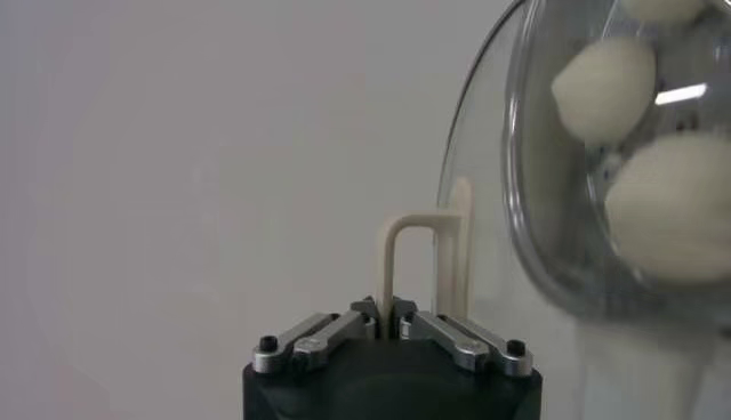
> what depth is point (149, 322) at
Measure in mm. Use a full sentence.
The z-distance from the camera to point (149, 322) is 568 millimeters.
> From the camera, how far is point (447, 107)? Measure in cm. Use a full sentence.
The camera is separated from point (447, 107) by 53.0 centimeters.
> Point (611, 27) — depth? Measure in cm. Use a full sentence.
Point (611, 27) sits 28.0 centimeters from the camera.
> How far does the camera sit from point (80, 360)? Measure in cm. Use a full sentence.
In this image, the depth of point (80, 360) is roughly 57.6 centimeters.
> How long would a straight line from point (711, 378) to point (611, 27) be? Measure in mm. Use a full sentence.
The segment joining point (711, 378) and point (611, 27) has a length of 245 millimeters.
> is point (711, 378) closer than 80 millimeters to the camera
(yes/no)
no
